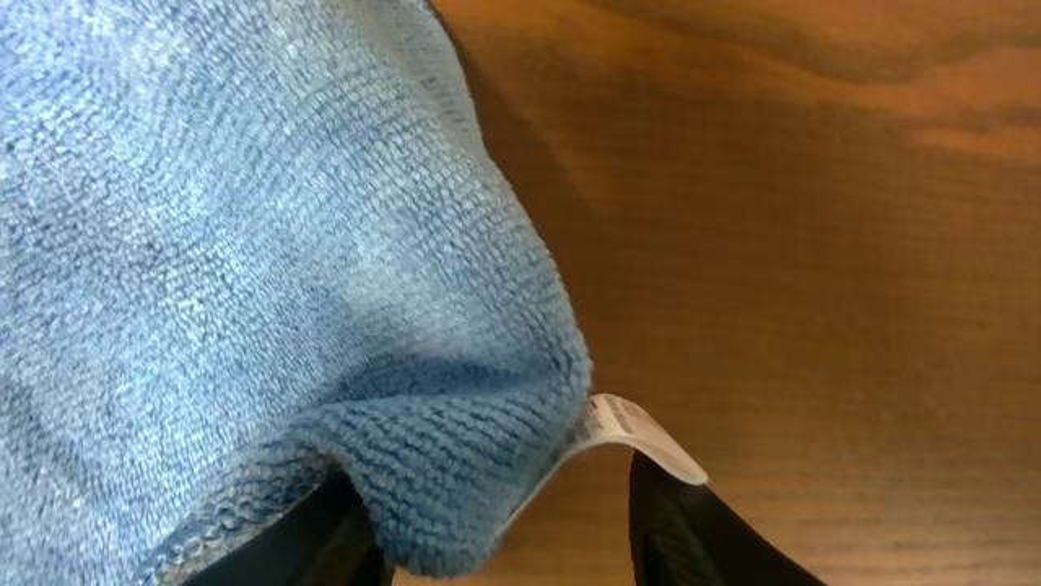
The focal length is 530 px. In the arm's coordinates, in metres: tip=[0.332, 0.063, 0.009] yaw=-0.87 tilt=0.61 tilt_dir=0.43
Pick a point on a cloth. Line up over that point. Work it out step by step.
Cloth: pixel (243, 244)
Spot straight below the gripper: (514, 484)
Offset right in the picture ≈ -0.057 m
Offset up in the picture ≈ 0.047 m
Picture right, in the arm's axes = (cos(yaw), sin(yaw)) = (cos(-0.87), sin(-0.87)) = (0.645, -0.764)
Picture up, in the arm's axes = (-sin(yaw), cos(yaw)) = (0.764, 0.645)
Move = offset right × picture right + offset up × picture up = -0.057 × (0.645, -0.764) + 0.047 × (0.764, 0.645) = (-0.001, 0.074) m
Goal = tip + move = (0.332, 0.063) + (-0.001, 0.074) = (0.331, 0.137) m
Distance to move = √((-0.001)² + 0.074²) = 0.074 m
Lined up before moving (within 0.02 m)? 0.074 ≥ 0.02, so no
